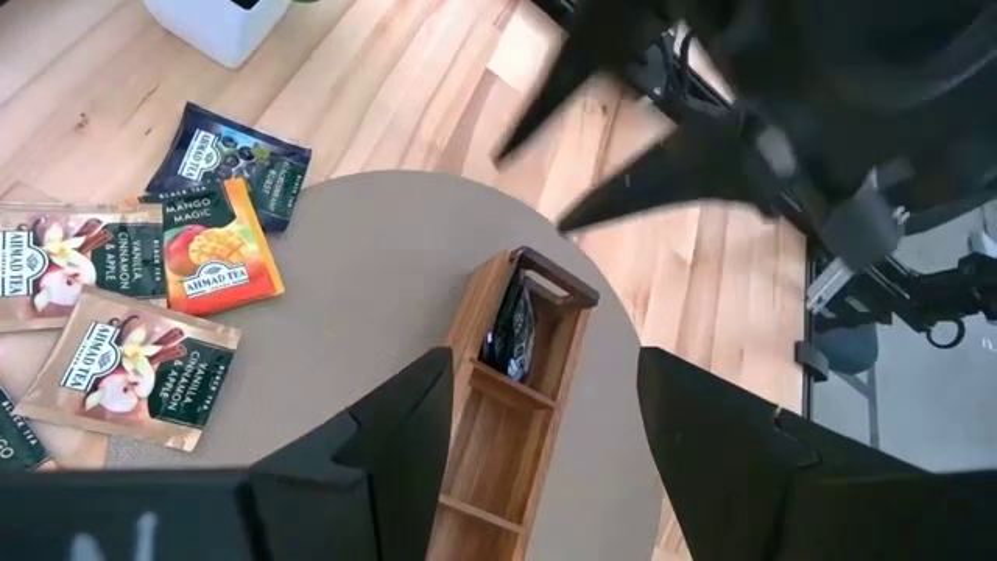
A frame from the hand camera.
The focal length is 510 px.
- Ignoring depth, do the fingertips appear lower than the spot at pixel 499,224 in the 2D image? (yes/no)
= yes
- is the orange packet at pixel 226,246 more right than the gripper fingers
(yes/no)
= no
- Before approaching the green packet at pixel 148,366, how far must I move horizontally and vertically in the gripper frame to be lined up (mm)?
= 193 to the left, 72 down
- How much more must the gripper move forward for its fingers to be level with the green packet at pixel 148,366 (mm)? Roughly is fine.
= 130
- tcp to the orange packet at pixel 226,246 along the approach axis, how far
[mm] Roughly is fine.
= 185
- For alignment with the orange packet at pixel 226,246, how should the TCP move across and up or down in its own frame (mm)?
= 172 to the left, 23 down
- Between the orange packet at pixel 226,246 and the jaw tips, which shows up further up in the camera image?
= the orange packet at pixel 226,246
